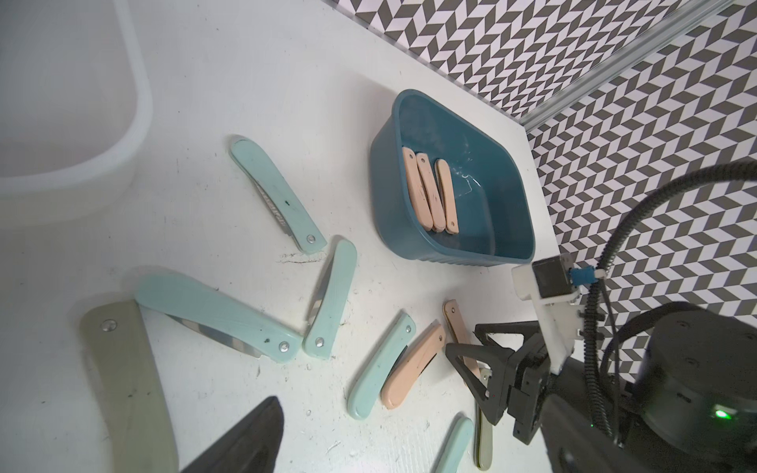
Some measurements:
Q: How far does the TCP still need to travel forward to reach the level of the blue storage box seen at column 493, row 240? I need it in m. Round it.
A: 0.33 m.
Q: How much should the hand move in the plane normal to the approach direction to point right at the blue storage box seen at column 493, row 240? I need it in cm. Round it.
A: 15 cm right / 9 cm down.
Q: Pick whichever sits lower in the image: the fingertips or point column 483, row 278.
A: The fingertips.
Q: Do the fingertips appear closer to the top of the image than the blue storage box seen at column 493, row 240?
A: No.
